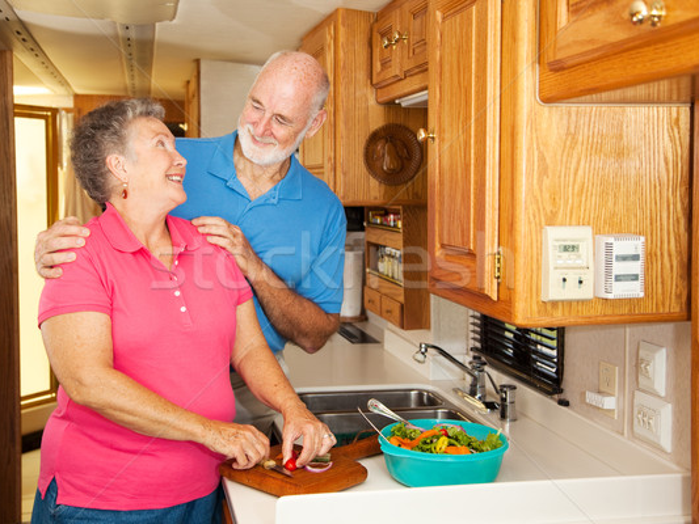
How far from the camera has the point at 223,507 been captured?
63.1 inches

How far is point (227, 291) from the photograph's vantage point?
5.19ft

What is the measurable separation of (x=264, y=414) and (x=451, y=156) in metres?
0.91

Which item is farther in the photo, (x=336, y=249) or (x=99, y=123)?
(x=336, y=249)

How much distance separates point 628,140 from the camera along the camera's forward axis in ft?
4.02

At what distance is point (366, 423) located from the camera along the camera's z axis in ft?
6.75

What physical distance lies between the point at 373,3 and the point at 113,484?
5.27 feet

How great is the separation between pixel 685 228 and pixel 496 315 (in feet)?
1.10

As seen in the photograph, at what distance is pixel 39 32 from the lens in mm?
2819

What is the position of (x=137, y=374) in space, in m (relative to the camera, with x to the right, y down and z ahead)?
(-0.40, 0.21, 1.44)

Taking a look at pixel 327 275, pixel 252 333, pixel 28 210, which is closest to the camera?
pixel 252 333

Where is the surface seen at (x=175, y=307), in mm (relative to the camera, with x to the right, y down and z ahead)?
(-338, 88, 1469)

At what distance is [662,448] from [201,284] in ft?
3.13

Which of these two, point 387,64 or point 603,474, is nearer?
point 603,474

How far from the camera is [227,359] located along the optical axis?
157 centimetres

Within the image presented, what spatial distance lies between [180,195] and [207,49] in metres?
1.62

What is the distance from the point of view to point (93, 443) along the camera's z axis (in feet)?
4.80

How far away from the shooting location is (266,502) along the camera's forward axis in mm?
1386

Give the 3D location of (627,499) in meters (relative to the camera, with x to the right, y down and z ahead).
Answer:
(0.49, 0.42, 1.36)

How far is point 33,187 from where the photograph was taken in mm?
4597

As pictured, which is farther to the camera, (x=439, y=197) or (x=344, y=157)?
(x=344, y=157)

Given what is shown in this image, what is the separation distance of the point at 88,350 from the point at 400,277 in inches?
53.3

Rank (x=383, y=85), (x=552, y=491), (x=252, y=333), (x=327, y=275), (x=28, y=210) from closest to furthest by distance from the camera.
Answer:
(x=552, y=491)
(x=252, y=333)
(x=327, y=275)
(x=383, y=85)
(x=28, y=210)
